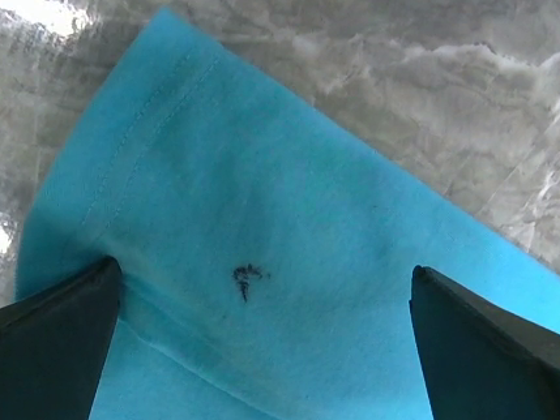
**Compute the depth of the spot at pixel (x=122, y=102) in camera coordinates. I need it in millimeters. Use a full sentence.**
Relative to the camera, the spot at pixel (x=122, y=102) sits at a depth of 142 millimeters.

**Compute the depth of the spot at pixel (x=381, y=178) in camera coordinates. I need it in millimeters. Use a full sentence.**
Relative to the camera, the spot at pixel (x=381, y=178) sits at a depth of 168 millimeters.

**Compute the depth of the spot at pixel (x=456, y=115) in camera coordinates. I need it in millimeters. Use a full sentence.**
Relative to the camera, the spot at pixel (x=456, y=115) sits at a depth of 170 millimeters.

**Compute the depth of the spot at pixel (x=332, y=163) in camera coordinates. I need it in millimeters. Use a full sentence.**
Relative to the camera, the spot at pixel (x=332, y=163) sits at a depth of 163 millimeters.

**Compute the depth of the spot at pixel (x=296, y=292) in camera coordinates. I need it in millimeters. Use a full sentence.**
Relative to the camera, the spot at pixel (x=296, y=292) sits at a depth of 171 millimeters.

**Compute the depth of the spot at pixel (x=525, y=385) in camera coordinates. I need it in millimeters. Use a full sentence.**
Relative to the camera, the spot at pixel (x=525, y=385) sits at a depth of 78 millimeters.

**If you measured straight from the spot at pixel (x=296, y=292) to the spot at pixel (x=122, y=102) with a ruler, what would you get? I need it in millimeters. Use a full sentence.**
A straight line from the spot at pixel (x=296, y=292) to the spot at pixel (x=122, y=102) would be 81 millimeters long.

